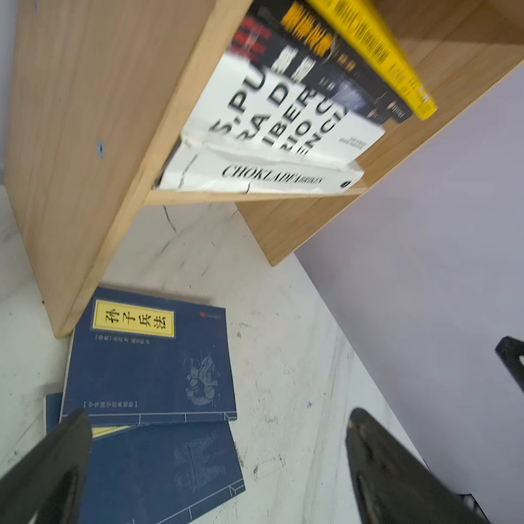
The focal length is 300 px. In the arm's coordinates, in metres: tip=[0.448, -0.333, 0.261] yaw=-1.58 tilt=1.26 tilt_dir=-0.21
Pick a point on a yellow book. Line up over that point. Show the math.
Yellow book: at (353, 17)
Going straight down, the gripper lands at: (66, 500)
Offset right in the picture ≈ 0.011 m
Offset up in the picture ≈ 0.136 m
Picture right, in the arm's axes = (cos(yaw), sin(yaw)) = (cos(-1.58), sin(-1.58)) = (-0.009, -1.000)
Picture up, in the arm's axes = (-sin(yaw), cos(yaw)) = (1.000, -0.009)
Move = offset right * picture right + offset up * picture up = 0.011 * (-0.009, -1.000) + 0.136 * (1.000, -0.009) = (0.136, -0.012) m
Target = tip + move = (0.448, -0.333) + (0.136, -0.012) = (0.584, -0.345) m
Length of the move = sqrt(0.136^2 + (-0.012)^2) = 0.137 m
Lined up before moving (within 0.02 m)? 0.137 >= 0.02, so no
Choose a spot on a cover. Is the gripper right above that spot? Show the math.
Cover: at (149, 372)
Going straight down, the gripper lands at: (66, 500)
Offset right in the picture ≈ 0.044 m
Offset up in the picture ≈ 0.100 m
Picture right, in the arm's axes = (cos(yaw), sin(yaw)) = (cos(-1.58), sin(-1.58)) = (-0.009, -1.000)
Picture up, in the arm's axes = (-sin(yaw), cos(yaw)) = (1.000, -0.009)
Move = offset right * picture right + offset up * picture up = 0.044 * (-0.009, -1.000) + 0.100 * (1.000, -0.009) = (0.100, -0.045) m
Target = tip + move = (0.448, -0.333) + (0.100, -0.045) = (0.548, -0.378) m
Length of the move = sqrt(0.100^2 + (-0.045)^2) = 0.110 m
Lined up (within 0.02 m)? 0.110 >= 0.02, so no
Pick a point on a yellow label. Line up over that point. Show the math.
Yellow label: at (120, 317)
Going straight down, the gripper lands at: (66, 500)
Offset right in the picture ≈ 0.002 m
Offset up in the picture ≈ 0.147 m
Picture right, in the arm's axes = (cos(yaw), sin(yaw)) = (cos(-1.58), sin(-1.58)) = (-0.009, -1.000)
Picture up, in the arm's axes = (-sin(yaw), cos(yaw)) = (1.000, -0.009)
Move = offset right * picture right + offset up * picture up = 0.002 * (-0.009, -1.000) + 0.147 * (1.000, -0.009) = (0.147, -0.003) m
Target = tip + move = (0.448, -0.333) + (0.147, -0.003) = (0.595, -0.336) m
Length of the move = sqrt(0.147^2 + (-0.003)^2) = 0.147 m
Lined up before moving (within 0.02 m)? 0.147 >= 0.02, so no
